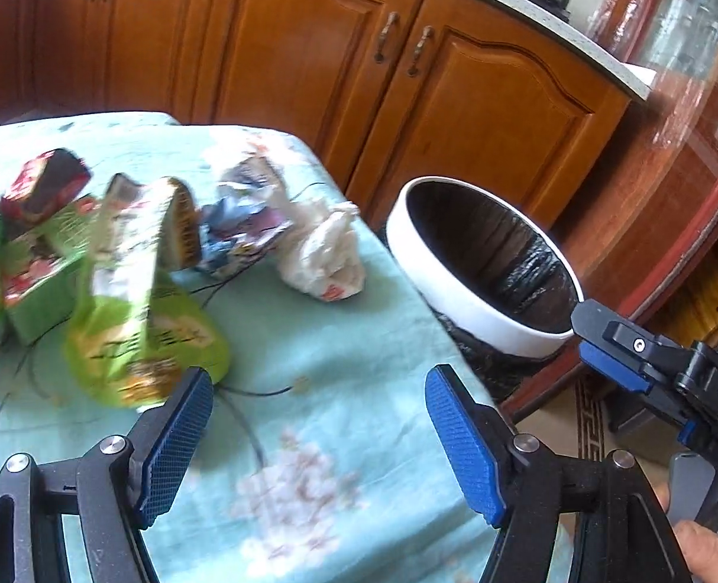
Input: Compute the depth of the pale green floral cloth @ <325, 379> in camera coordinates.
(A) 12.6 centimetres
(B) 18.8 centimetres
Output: (B) 18.8 centimetres
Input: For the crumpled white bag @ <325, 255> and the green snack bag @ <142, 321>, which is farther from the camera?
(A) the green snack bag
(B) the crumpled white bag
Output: (B) the crumpled white bag
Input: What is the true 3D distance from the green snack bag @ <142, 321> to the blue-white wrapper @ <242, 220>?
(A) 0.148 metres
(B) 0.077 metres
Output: (B) 0.077 metres
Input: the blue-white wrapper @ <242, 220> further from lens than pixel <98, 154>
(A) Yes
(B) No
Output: (B) No
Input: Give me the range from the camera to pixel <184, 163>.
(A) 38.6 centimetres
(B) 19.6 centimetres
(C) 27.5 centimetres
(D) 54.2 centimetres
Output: (C) 27.5 centimetres
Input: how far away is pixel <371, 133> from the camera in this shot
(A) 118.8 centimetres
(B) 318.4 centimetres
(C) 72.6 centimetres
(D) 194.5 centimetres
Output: (C) 72.6 centimetres
